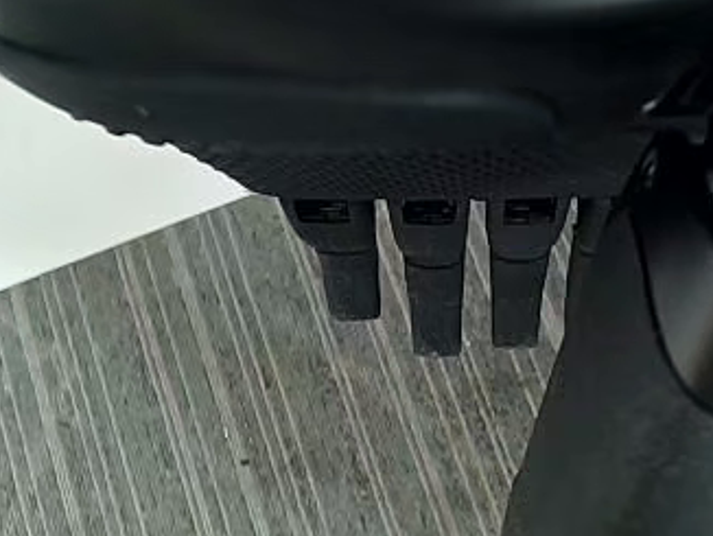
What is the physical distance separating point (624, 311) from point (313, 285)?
0.51 m

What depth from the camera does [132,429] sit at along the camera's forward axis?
56.7cm

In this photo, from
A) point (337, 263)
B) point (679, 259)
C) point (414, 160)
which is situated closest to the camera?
point (679, 259)

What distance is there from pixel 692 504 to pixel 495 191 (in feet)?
0.14

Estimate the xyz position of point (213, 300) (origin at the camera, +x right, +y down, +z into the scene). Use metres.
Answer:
(-0.116, 0.029, 0.586)

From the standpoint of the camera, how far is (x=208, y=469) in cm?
54.9

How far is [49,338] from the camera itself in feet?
1.97

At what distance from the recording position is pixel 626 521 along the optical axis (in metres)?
0.06

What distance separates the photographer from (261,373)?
56.3 cm

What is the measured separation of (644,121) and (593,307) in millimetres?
19

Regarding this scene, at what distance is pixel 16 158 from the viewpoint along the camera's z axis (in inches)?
20.53

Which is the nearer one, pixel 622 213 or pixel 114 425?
pixel 622 213

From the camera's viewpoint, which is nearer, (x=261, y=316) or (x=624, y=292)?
(x=624, y=292)

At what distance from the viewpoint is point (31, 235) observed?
584 millimetres

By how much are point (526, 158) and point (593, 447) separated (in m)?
0.03

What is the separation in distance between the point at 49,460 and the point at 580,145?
1.950ft

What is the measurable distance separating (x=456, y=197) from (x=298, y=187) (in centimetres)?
2.0

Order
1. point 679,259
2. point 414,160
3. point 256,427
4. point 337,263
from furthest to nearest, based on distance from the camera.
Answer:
point 256,427 → point 337,263 → point 414,160 → point 679,259

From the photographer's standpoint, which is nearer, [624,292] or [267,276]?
[624,292]

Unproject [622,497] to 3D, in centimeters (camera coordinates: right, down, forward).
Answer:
(2.8, 2.4, 6.3)

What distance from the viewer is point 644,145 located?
0.211 ft

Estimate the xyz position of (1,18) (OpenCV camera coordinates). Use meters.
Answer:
(-0.028, -0.020, 0.063)

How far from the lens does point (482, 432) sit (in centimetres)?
51.2
